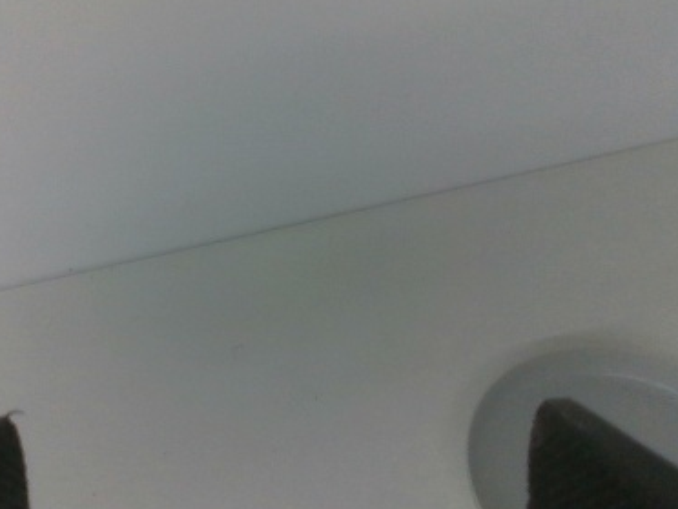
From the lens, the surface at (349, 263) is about sixty-eight centimetres away.
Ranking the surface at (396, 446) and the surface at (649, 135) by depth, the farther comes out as the surface at (649, 135).
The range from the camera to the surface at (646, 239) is sixty-eight centimetres.
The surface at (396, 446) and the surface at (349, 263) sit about seventeen centimetres from each other.
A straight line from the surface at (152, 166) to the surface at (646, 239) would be thirty-nine centimetres long.
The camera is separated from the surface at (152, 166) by sixty-two centimetres.
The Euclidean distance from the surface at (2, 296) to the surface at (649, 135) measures fifty-eight centimetres.
